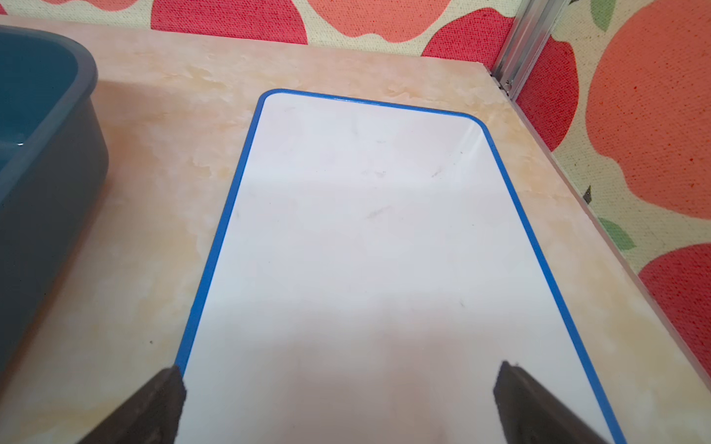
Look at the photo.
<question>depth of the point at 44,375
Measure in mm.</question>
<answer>approx. 138 millimetres</answer>
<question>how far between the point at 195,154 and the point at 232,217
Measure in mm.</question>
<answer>approx. 67 millimetres</answer>
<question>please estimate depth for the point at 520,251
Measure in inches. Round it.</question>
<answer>approx. 10 inches</answer>
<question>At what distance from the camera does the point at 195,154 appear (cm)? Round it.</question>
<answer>approx. 24 centimetres</answer>
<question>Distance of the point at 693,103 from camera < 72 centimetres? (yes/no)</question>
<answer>yes</answer>
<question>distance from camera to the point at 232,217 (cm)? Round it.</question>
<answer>approx. 20 centimetres</answer>
